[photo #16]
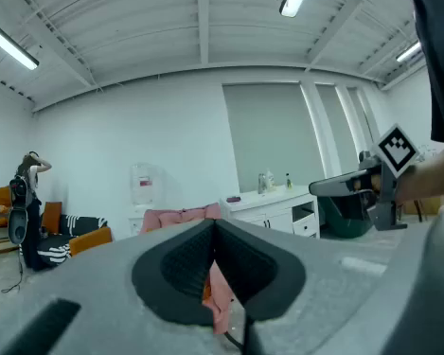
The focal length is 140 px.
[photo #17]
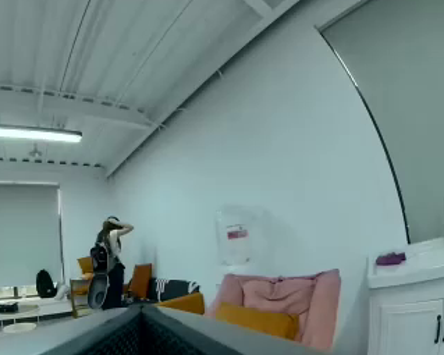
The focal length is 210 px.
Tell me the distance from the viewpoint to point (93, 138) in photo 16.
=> Roughly 5.5 ft.
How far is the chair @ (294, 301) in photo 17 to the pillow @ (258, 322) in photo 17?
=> Roughly 0.6 ft.
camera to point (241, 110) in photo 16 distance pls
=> Roughly 6.7 ft.
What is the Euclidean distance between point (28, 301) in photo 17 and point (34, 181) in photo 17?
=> Roughly 7.3 ft.
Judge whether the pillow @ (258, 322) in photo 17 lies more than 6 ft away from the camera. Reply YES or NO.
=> NO.
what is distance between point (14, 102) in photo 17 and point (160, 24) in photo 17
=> Roughly 5.7 ft.
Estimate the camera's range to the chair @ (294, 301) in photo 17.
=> Roughly 3.0 ft.
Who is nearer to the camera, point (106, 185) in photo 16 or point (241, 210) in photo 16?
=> Point (241, 210) in photo 16.
